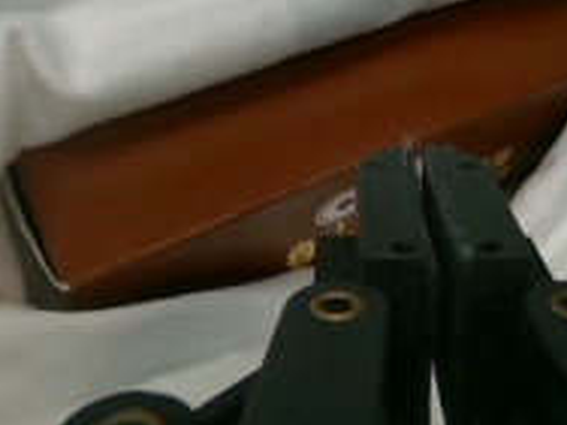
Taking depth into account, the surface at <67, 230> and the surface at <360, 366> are 3.9 inches apart.
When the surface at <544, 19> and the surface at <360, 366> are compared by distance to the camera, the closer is the surface at <360, 366>.
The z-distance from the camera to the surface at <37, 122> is 6.0 inches.
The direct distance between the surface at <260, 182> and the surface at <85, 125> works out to 1.7 inches.
